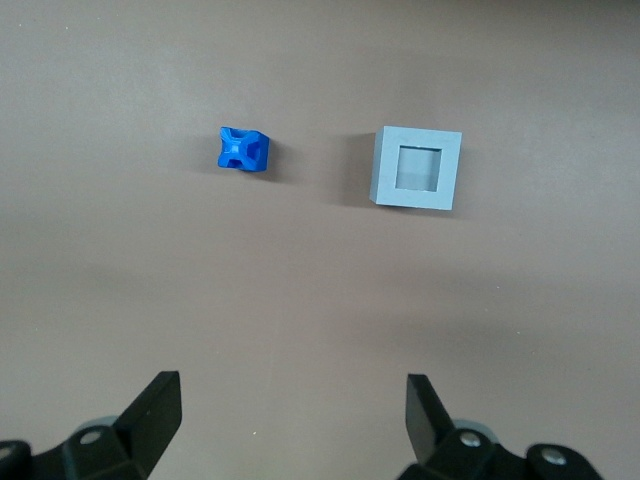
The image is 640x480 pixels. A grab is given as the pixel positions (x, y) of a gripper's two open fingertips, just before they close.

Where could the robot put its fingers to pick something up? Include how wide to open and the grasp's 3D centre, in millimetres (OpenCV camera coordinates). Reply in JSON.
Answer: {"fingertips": [[222, 177], [264, 122]], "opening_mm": 84, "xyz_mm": [-99, -109, 466]}

